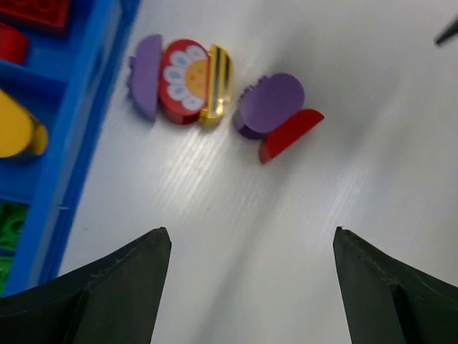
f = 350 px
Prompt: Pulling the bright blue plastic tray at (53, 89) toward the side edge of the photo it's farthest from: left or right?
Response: Right

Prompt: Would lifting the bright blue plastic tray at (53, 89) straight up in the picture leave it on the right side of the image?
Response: No

